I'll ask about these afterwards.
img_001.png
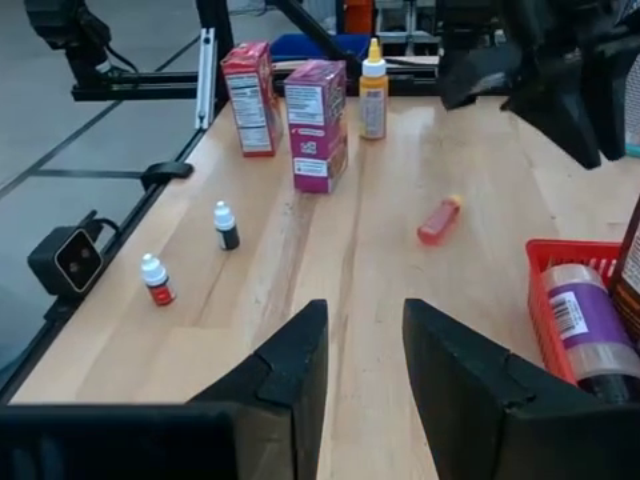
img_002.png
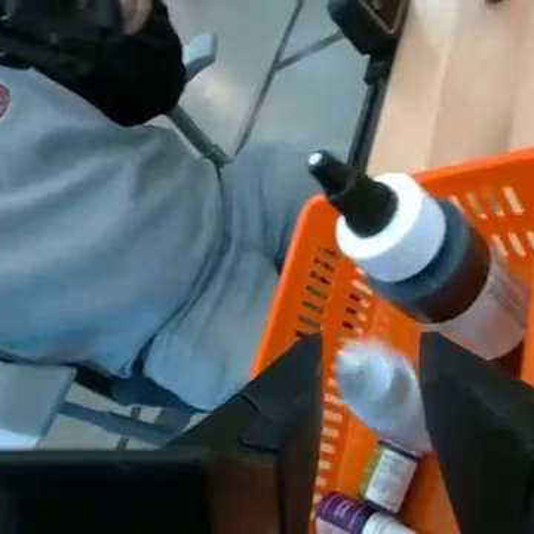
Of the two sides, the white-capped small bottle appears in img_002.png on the right.
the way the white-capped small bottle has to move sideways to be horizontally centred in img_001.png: right.
